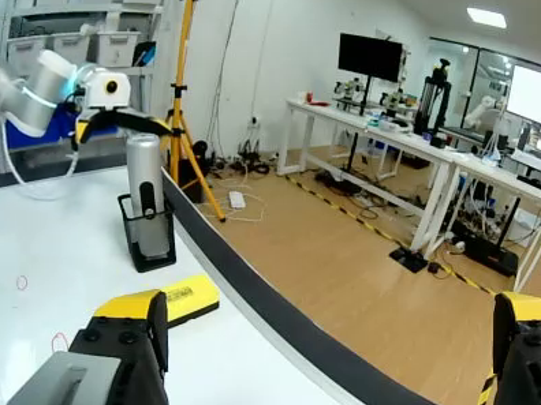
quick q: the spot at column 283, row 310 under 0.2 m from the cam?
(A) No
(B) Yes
A
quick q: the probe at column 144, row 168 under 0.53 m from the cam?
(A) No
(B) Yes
B
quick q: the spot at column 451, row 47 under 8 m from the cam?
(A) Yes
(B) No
A
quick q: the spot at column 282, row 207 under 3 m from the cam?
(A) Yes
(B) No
A
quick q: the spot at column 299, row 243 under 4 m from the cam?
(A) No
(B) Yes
B
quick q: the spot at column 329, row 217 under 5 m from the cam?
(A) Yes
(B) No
A
